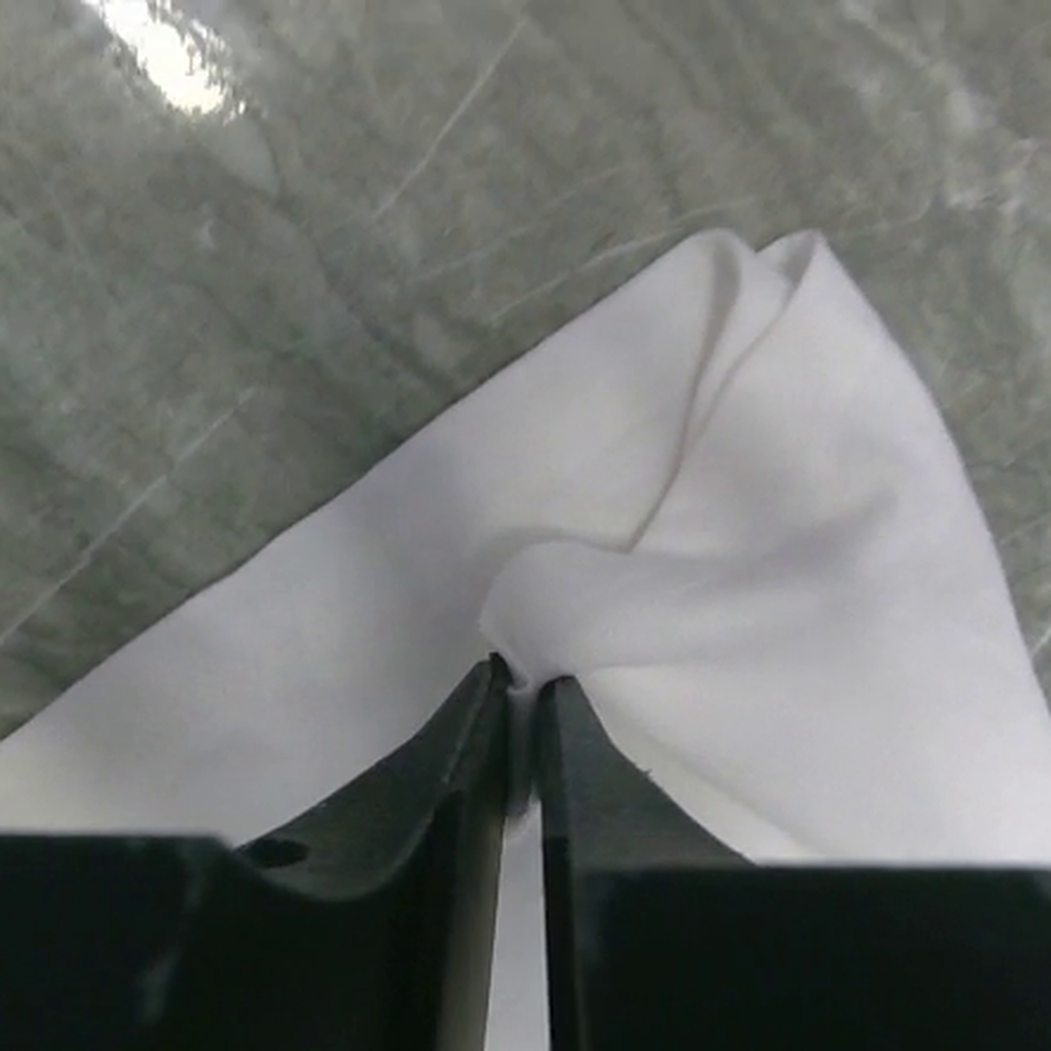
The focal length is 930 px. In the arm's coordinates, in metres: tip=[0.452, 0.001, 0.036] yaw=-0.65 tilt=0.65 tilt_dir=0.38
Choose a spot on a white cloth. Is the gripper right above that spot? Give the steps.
White cloth: pixel (703, 508)
Going straight down, the gripper lands at: (492, 644)
Gap right in the picture ≈ 0.039 m
Gap up in the picture ≈ 0.021 m
Picture right, in the arm's axes = (cos(yaw), sin(yaw)) = (cos(-0.65), sin(-0.65)) = (0.796, -0.605)
Picture up, in the arm's axes = (-sin(yaw), cos(yaw)) = (0.605, 0.796)
Move = gap right × picture right + gap up × picture up = 0.039 × (0.796, -0.605) + 0.021 × (0.605, 0.796) = (0.044, -0.007) m
New position = tip + move = (0.452, 0.001) + (0.044, -0.007) = (0.496, -0.006) m
Length of the move = √(0.044² + (-0.007)²) = 0.045 m
Lined up (within 0.02 m)? 0.045 ≥ 0.02, so no
